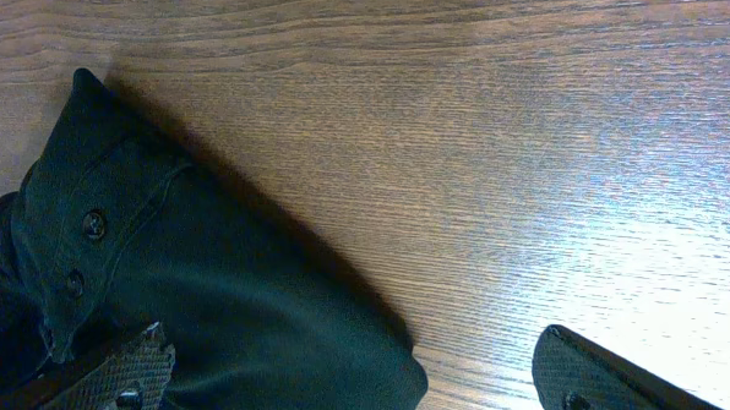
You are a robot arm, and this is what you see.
Q: How much distance separates the camera from the surface at (189, 109) in cm? Answer in a sentence.
A: The camera is separated from the surface at (189, 109) by 19.4 cm.
Q: How much distance separates the camera from the surface at (572, 228) in cm? Answer in a sentence.
A: The camera is separated from the surface at (572, 228) by 16.0 cm.
Q: How much distance separates the camera from the surface at (420, 219) in cm? Answer in a sentence.
A: The camera is separated from the surface at (420, 219) by 17.8 cm.
Q: How much distance separates the camera from the surface at (131, 380) in cm? Answer in a sentence.
A: The camera is separated from the surface at (131, 380) by 7.9 cm.
